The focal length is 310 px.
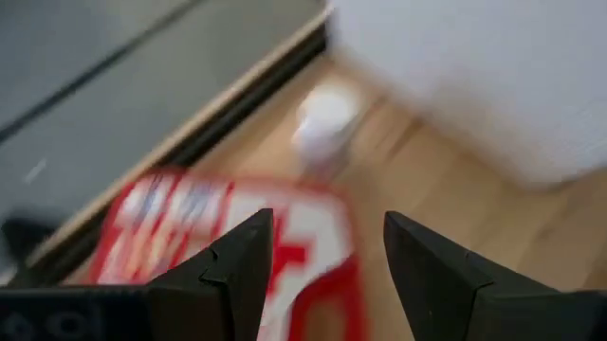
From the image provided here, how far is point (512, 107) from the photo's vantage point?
0.229 metres

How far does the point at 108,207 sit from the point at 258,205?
0.566ft

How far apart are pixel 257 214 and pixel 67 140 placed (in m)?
1.625

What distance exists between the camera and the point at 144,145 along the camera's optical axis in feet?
4.313

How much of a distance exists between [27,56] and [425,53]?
2097 millimetres

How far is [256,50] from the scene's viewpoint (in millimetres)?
1510

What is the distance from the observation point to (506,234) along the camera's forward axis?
0.268 m

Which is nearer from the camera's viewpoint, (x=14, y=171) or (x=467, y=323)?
(x=467, y=323)

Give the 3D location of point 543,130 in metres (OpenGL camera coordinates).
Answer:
(0.177, 0.032, -0.225)

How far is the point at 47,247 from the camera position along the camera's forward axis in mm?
261

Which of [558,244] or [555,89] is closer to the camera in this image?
[555,89]

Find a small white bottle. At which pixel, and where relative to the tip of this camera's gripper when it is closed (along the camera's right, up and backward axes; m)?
[325,129], offset (0.004, 0.051, -0.112)

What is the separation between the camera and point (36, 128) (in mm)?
1378

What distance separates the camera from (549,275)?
0.253 metres

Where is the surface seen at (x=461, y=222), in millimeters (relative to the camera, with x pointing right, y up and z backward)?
(140, -44, -275)

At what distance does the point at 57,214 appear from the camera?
3.964 feet

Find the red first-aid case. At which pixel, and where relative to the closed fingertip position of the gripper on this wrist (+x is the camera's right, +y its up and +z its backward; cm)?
(285,256), offset (-2.3, -3.2, -7.9)

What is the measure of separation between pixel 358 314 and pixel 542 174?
19.9 centimetres

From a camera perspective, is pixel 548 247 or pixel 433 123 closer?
pixel 548 247
